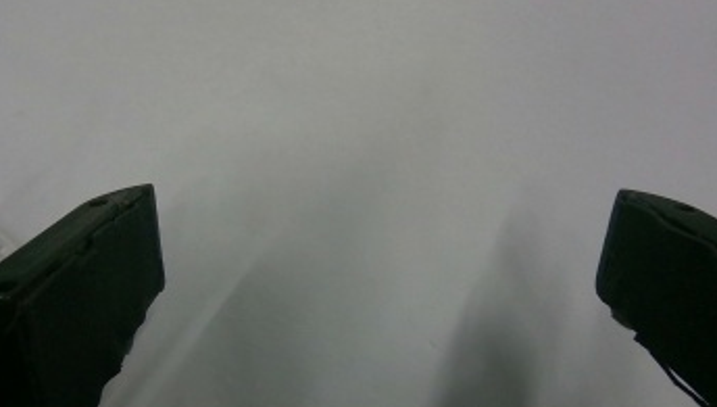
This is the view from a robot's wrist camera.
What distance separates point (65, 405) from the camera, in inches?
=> 2.4
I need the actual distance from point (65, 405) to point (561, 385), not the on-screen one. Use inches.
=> 4.2
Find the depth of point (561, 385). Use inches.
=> 4.5
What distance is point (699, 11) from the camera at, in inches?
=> 7.6
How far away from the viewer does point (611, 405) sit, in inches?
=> 4.5
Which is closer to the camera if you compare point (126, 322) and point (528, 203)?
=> point (126, 322)
